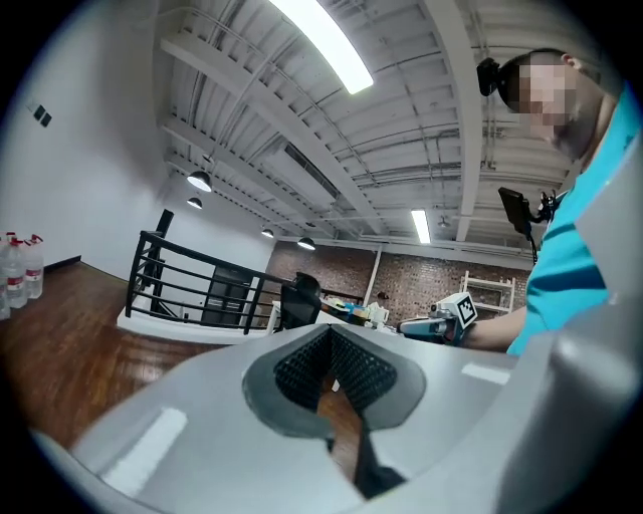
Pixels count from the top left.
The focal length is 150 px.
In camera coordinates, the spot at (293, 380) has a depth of 6.4 cm.
